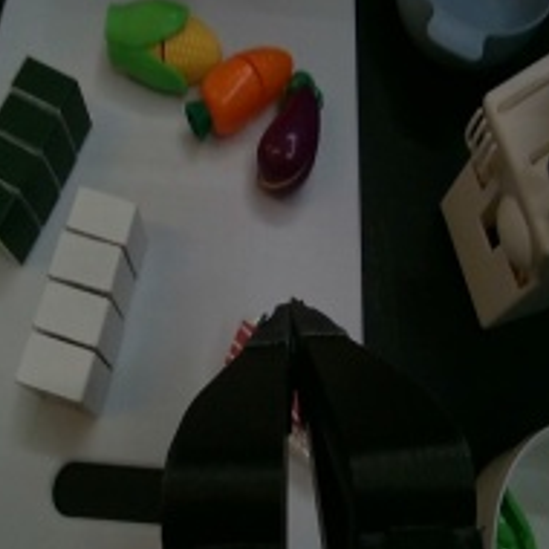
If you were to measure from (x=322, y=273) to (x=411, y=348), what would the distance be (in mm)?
70

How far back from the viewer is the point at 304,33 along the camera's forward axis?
1.226 ft

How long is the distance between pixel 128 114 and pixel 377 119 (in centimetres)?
19.0

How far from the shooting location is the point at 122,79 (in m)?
0.343

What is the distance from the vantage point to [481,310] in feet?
0.999

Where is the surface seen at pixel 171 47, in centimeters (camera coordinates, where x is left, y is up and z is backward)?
(7.2, 12.0, -31.7)

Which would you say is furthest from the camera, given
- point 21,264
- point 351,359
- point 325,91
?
point 325,91

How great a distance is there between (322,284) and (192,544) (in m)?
0.243

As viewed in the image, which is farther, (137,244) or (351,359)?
(137,244)

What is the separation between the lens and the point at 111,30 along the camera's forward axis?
0.319 m

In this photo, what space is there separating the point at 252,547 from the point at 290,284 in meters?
0.237

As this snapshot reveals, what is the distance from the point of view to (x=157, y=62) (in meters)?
0.319

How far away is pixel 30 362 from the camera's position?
23.7 centimetres

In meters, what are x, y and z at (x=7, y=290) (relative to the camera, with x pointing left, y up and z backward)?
(0.169, -0.008, -0.284)

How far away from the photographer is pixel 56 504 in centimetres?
25.0

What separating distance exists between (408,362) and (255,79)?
0.581 feet

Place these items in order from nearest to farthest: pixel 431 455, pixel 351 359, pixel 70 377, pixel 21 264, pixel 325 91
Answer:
pixel 431 455, pixel 351 359, pixel 70 377, pixel 21 264, pixel 325 91

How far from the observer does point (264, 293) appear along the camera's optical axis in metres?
0.302

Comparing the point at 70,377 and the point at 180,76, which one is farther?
the point at 180,76

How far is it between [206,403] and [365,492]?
3.3cm

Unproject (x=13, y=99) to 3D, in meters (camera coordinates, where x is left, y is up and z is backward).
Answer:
(0.167, 0.084, -0.286)

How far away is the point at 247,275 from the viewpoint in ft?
0.999

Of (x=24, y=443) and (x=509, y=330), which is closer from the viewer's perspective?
(x=24, y=443)
